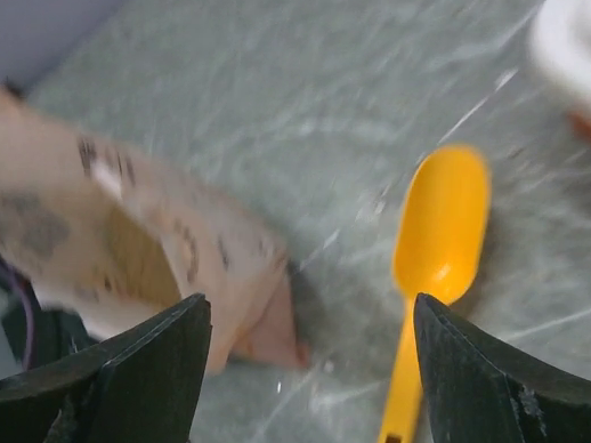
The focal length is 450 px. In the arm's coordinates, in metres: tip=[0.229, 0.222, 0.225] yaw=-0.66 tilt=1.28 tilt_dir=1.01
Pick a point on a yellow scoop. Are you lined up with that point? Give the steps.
Yellow scoop: at (438, 246)
Going straight down, the gripper lands at: (409, 373)
Error right in the picture ~ 0.029 m
Error up in the picture ~ 0.090 m
Picture right, in the arm's axes = (cos(yaw), sin(yaw)) = (cos(-0.66), sin(-0.66)) = (0.790, -0.613)
Picture up, in the arm's axes = (-sin(yaw), cos(yaw)) = (0.613, 0.790)
Move = error right * picture right + error up * picture up = 0.029 * (0.790, -0.613) + 0.090 * (0.613, 0.790) = (0.078, 0.053) m
Target = tip + move = (0.229, 0.222) + (0.078, 0.053) = (0.307, 0.275) m
Distance to move = sqrt(0.078**2 + 0.053**2) = 0.094 m
Lined up (within 0.02 m)? 0.094 >= 0.02, so no
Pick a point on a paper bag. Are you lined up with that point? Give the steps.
Paper bag: at (116, 234)
Going straight down, the gripper lands at: (409, 373)
Error right in the picture ~ -0.139 m
Error up in the picture ~ 0.067 m
Picture right, in the arm's axes = (cos(yaw), sin(yaw)) = (cos(-0.66), sin(-0.66)) = (0.790, -0.613)
Picture up, in the arm's axes = (-sin(yaw), cos(yaw)) = (0.613, 0.790)
Move = error right * picture right + error up * picture up = -0.139 * (0.790, -0.613) + 0.067 * (0.613, 0.790) = (-0.069, 0.138) m
Target = tip + move = (0.229, 0.222) + (-0.069, 0.138) = (0.160, 0.360) m
Distance to move = sqrt((-0.069)**2 + 0.138**2) = 0.154 m
Lined up (within 0.02 m)? 0.154 >= 0.02, so no
